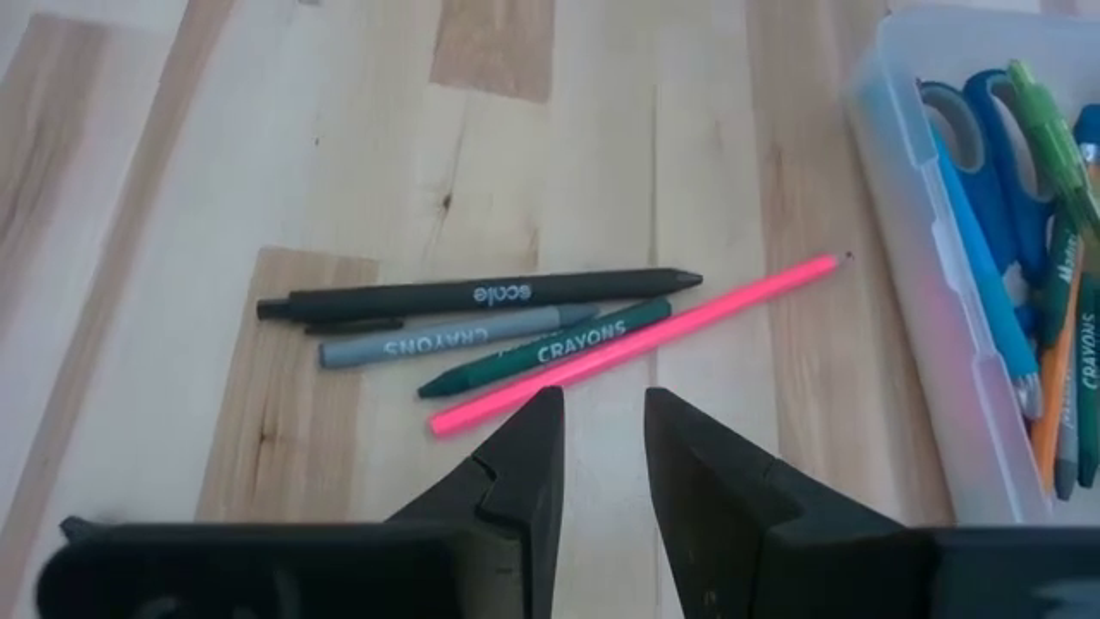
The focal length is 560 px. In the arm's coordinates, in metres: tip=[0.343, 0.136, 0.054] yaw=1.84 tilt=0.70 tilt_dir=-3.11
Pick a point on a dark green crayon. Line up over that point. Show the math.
Dark green crayon: at (499, 367)
Where the gripper would land: (541, 443)
Offset right in the image ≈ -0.014 m
Offset up in the image ≈ 0.024 m
Image right, in the arm's axes = (cos(yaw), sin(yaw)) = (cos(1.84), sin(1.84)) = (-0.266, 0.964)
Image up, in the arm's axes = (-sin(yaw), cos(yaw)) = (-0.964, -0.266)
Move = offset right × image right + offset up × image up = -0.014 × (-0.266, 0.964) + 0.024 × (-0.964, -0.266) = (-0.019, -0.020) m
New position = tip + move = (0.343, 0.136) + (-0.019, -0.020) = (0.324, 0.116) m
Length of the move = √((-0.019)² + (-0.020)²) = 0.028 m
Lined up before moving (within 0.02 m)? 0.028 ≥ 0.02, so no
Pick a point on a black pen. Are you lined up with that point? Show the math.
Black pen: at (372, 301)
Where the gripper would land: (541, 443)
Offset right in the image ≈ -0.055 m
Offset up in the image ≈ 0.041 m
Image right, in the arm's axes = (cos(yaw), sin(yaw)) = (cos(1.84), sin(1.84)) = (-0.266, 0.964)
Image up, in the arm's axes = (-sin(yaw), cos(yaw)) = (-0.964, -0.266)
Move = offset right × image right + offset up × image up = -0.055 × (-0.266, 0.964) + 0.041 × (-0.964, -0.266) = (-0.025, -0.064) m
New position = tip + move = (0.343, 0.136) + (-0.025, -0.064) = (0.318, 0.072) m
Length of the move = √((-0.025)² + (-0.064)²) = 0.069 m
Lined up (within 0.02 m)? 0.069 ≥ 0.02, so no
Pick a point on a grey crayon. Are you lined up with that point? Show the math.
Grey crayon: at (384, 346)
Where the gripper would land: (541, 443)
Offset right in the image ≈ -0.050 m
Offset up in the image ≈ 0.028 m
Image right, in the arm's axes = (cos(yaw), sin(yaw)) = (cos(1.84), sin(1.84)) = (-0.266, 0.964)
Image up, in the arm's axes = (-sin(yaw), cos(yaw)) = (-0.964, -0.266)
Move = offset right × image right + offset up × image up = -0.050 × (-0.266, 0.964) + 0.028 × (-0.964, -0.266) = (-0.014, -0.056) m
New position = tip + move = (0.343, 0.136) + (-0.014, -0.056) = (0.329, 0.080) m
Length of the move = √((-0.014)² + (-0.056)²) = 0.058 m
Lined up (within 0.02 m)? 0.058 ≥ 0.02, so no
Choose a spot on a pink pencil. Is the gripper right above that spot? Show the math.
Pink pencil: at (475, 411)
Where the gripper would land: (541, 443)
Offset right in the image ≈ -0.021 m
Offset up in the image ≈ 0.009 m
Image right, in the arm's axes = (cos(yaw), sin(yaw)) = (cos(1.84), sin(1.84)) = (-0.266, 0.964)
Image up, in the arm's axes = (-sin(yaw), cos(yaw)) = (-0.964, -0.266)
Move = offset right × image right + offset up × image up = -0.021 × (-0.266, 0.964) + 0.009 × (-0.964, -0.266) = (-0.003, -0.023) m
New position = tip + move = (0.343, 0.136) + (-0.003, -0.023) = (0.340, 0.113) m
Length of the move = √((-0.003)² + (-0.023)²) = 0.023 m
Lined up (within 0.02 m)? 0.023 ≥ 0.02, so no
